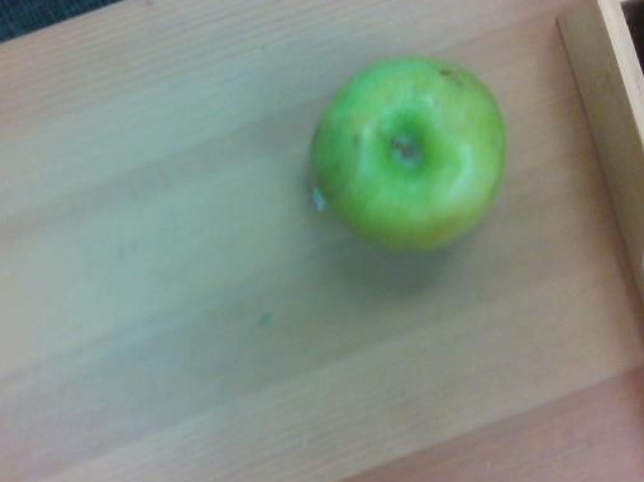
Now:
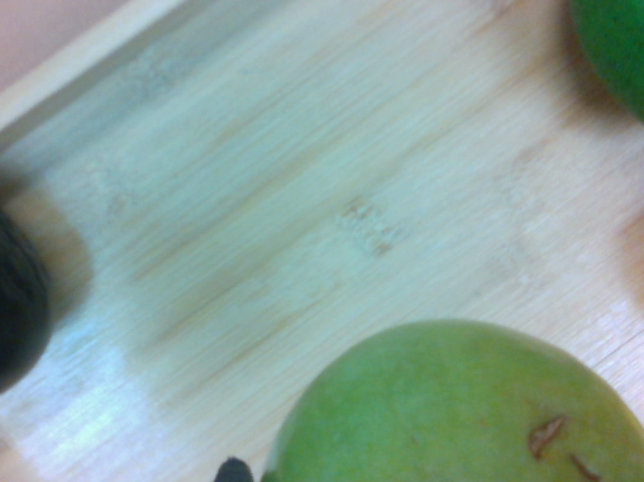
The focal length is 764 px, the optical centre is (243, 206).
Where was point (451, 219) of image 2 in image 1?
out of view
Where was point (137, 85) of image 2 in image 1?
out of view
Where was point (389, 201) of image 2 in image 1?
out of view
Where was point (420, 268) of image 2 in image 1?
out of view
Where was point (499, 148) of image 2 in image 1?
out of view
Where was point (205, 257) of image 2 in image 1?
out of view
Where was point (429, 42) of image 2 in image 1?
out of view
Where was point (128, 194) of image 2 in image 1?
out of view
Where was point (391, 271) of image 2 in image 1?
out of view
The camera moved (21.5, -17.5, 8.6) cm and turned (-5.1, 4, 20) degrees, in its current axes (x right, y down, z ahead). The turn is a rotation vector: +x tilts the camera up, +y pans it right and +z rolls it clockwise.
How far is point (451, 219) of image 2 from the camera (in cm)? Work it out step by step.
Same point in image 1: out of view, so can't triangulate
Depth ≈ 24.5 cm
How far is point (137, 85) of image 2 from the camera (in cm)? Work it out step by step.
Same point in image 1: out of view, so can't triangulate
Depth ≈ 24.0 cm
